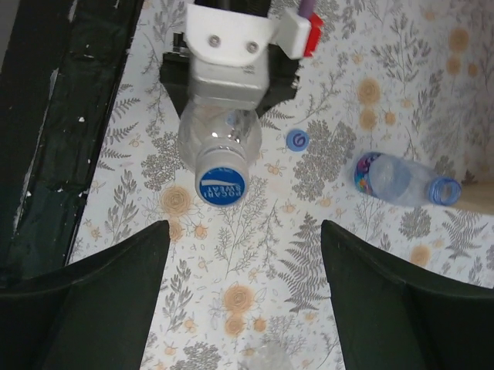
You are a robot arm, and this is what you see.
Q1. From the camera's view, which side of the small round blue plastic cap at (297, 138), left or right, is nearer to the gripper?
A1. Left.

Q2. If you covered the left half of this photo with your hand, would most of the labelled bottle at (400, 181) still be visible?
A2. Yes.

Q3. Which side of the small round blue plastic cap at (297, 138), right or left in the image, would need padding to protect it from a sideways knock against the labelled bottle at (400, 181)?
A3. Right.

